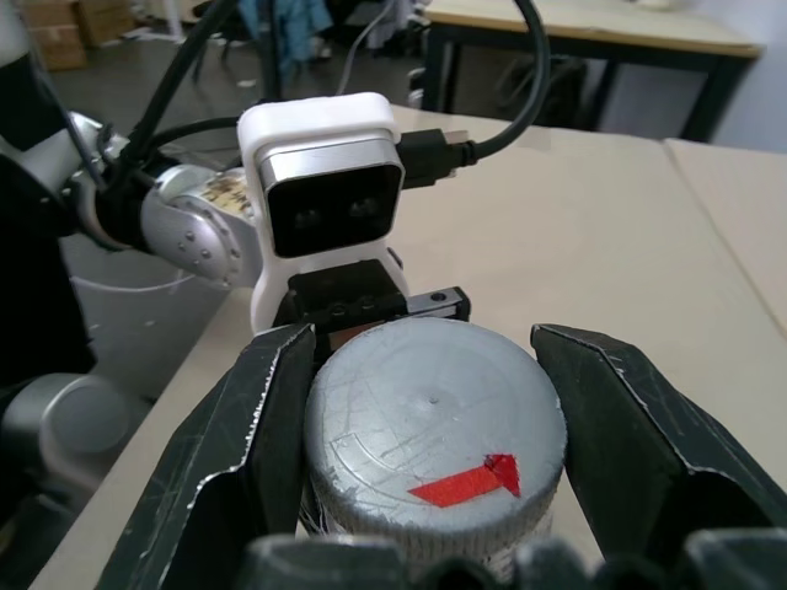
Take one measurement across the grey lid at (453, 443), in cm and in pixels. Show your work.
True span ≈ 4.1 cm
Endpoints: (306, 443), (566, 443)
Span in pixels = 566 - 306 = 260 px
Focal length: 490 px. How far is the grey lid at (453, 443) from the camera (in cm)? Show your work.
Depth = focal length × true span / span in pixels = 490 × 4.1 / 260 = 7.7 cm
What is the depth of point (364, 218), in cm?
15.2
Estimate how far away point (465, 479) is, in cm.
7.1
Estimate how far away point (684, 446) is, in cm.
6.0
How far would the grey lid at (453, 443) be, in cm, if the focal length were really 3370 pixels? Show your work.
Depth = focal length × true span / span in pixels = 3370 × 4.1 / 260 = 53.1 cm
